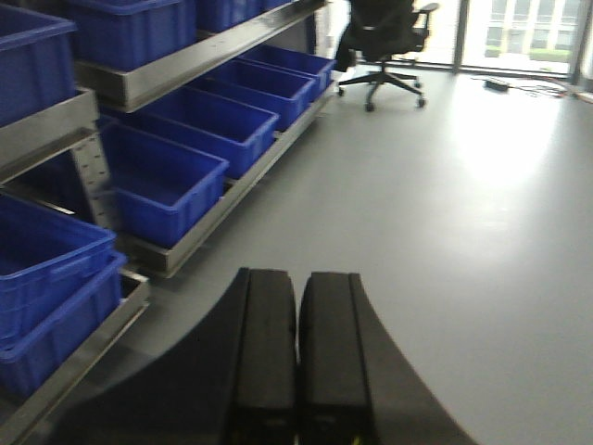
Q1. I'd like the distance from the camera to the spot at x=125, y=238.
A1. approximately 134.0 cm

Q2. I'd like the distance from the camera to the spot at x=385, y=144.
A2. approximately 253.0 cm

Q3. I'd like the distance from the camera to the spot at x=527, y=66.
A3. approximately 356.0 cm

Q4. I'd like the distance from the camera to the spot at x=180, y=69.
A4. approximately 136.4 cm

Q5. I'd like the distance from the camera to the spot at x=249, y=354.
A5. approximately 8.6 cm

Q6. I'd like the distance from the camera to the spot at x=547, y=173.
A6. approximately 219.0 cm

